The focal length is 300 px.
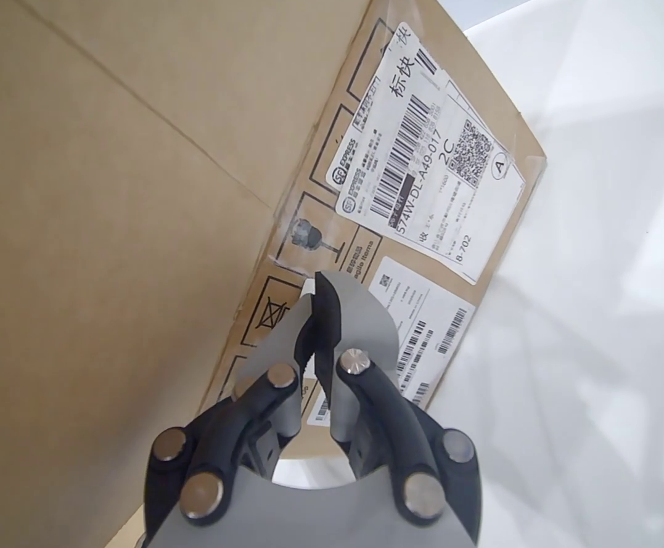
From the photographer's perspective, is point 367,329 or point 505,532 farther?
point 505,532

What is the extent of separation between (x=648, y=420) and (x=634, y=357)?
0.03 meters

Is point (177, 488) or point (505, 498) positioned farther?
point (505, 498)

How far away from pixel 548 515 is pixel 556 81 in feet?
0.91

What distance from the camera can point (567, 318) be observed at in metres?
0.17

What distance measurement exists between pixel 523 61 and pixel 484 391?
26.2cm

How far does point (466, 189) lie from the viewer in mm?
173

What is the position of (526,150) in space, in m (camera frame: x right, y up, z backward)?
(0.125, 0.078, -0.187)

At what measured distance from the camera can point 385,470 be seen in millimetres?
60

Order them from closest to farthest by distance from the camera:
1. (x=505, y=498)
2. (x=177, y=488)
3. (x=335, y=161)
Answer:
(x=177, y=488), (x=335, y=161), (x=505, y=498)

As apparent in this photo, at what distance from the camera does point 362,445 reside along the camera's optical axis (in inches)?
2.99

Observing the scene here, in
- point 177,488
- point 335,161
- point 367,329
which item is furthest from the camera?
point 335,161

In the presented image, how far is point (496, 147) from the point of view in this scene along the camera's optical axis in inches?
6.88

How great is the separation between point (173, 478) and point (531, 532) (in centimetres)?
19.0

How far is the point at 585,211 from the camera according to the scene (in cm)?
17.3

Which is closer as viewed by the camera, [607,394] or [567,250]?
[607,394]

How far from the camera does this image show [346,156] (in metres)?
0.13

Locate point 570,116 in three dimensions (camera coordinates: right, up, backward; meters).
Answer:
(0.161, 0.106, -0.193)

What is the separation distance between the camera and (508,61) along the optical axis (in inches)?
9.69

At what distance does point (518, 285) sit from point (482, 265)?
2.5 centimetres

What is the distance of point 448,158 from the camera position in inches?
6.34

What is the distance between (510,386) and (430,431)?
0.469ft

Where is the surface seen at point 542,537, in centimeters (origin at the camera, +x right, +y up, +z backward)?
(11.0, -13.7, -14.3)
